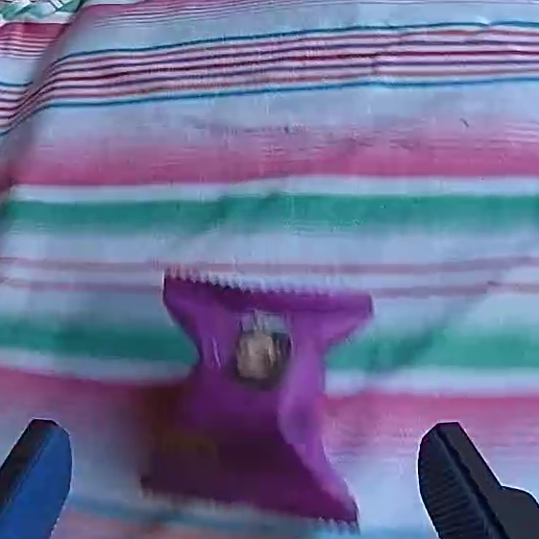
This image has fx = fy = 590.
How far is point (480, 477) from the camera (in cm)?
9.2
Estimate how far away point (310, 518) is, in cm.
14.9
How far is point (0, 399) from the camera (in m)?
0.185
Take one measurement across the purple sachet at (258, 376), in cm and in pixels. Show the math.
Real size: about 5.6 cm
Endpoints: (247, 506), (267, 290)
Size in pixels = sqrt((267 - 247)^2 + (506 - 290)^2) = 217 px
